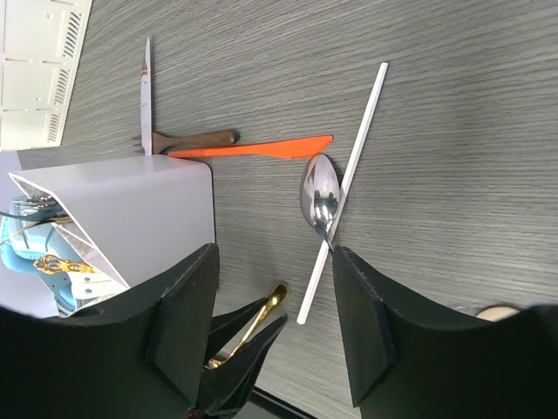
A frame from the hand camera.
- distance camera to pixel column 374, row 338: 8.3 centimeters
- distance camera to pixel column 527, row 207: 17.4 centimeters
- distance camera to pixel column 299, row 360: 31.2 centimeters
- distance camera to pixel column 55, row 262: 33.1 centimeters
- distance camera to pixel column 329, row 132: 23.4 centimeters
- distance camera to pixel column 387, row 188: 21.8 centimeters
